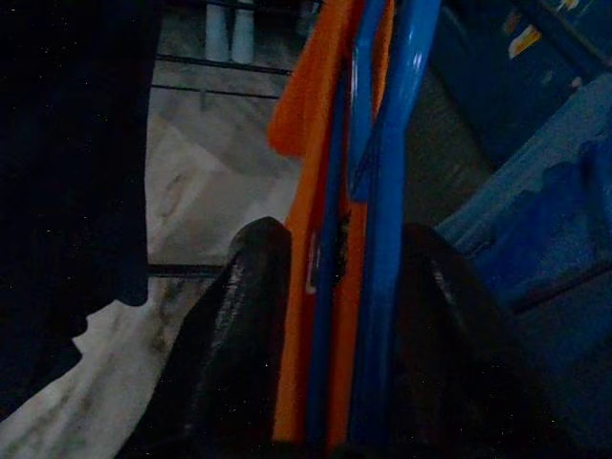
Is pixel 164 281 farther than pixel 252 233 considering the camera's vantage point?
Yes

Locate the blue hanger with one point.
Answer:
(378,219)

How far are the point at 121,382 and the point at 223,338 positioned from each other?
752 mm

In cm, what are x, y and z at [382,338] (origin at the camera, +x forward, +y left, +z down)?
(7.2, -1.4, 2.1)

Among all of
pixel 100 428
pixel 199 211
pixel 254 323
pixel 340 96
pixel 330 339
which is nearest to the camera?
pixel 254 323

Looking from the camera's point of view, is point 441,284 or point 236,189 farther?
point 236,189

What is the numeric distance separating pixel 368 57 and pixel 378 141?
0.070 metres

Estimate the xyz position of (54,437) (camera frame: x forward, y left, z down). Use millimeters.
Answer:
(628, 417, 348)

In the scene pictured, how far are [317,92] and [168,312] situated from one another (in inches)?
28.10

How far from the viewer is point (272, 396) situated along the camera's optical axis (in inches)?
2.59

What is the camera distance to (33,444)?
24.36 inches

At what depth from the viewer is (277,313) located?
0.229 feet

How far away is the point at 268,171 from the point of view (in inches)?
40.57

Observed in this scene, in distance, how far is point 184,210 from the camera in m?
0.905

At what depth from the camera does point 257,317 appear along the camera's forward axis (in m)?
0.065

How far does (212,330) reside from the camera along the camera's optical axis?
62 mm

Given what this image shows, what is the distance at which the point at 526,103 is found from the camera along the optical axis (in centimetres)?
52.4

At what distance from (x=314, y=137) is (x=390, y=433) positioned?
4.29 inches
